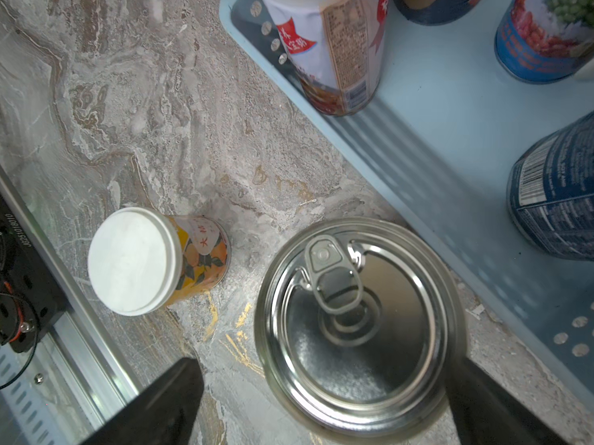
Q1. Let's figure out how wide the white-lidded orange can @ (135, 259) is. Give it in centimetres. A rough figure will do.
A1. Approx. 6 cm.

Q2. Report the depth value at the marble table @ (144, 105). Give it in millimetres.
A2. Approx. 268 mm.

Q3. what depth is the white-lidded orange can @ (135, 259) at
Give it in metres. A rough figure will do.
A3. Approx. 0.17 m.

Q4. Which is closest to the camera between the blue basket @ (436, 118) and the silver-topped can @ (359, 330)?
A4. The silver-topped can.

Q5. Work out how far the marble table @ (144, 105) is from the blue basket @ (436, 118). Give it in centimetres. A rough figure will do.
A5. Approx. 28 cm.

